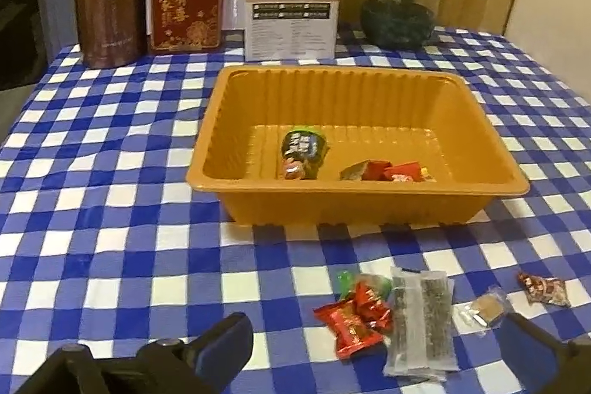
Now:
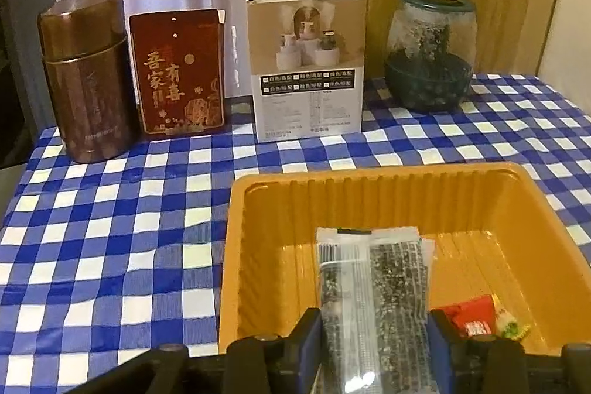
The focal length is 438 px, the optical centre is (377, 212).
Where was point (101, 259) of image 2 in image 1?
[105, 129]
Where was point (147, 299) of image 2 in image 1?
[140, 154]
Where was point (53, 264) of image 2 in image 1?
[64, 133]
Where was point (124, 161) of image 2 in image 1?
[132, 68]
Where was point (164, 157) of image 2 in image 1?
[166, 66]
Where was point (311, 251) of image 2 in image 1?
[278, 130]
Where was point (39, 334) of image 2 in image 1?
[45, 177]
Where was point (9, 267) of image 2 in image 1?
[25, 135]
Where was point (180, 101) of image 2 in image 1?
[184, 22]
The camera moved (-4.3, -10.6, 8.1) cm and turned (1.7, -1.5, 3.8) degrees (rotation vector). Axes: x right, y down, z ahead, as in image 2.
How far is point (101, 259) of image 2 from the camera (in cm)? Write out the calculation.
In image 1: (105, 129)
Lens distortion: too large to triangulate
Depth by eye ~ 35.2 cm
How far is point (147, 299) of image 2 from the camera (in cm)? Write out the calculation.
In image 1: (140, 154)
Lens distortion: too large to triangulate
Depth by eye ~ 32.9 cm
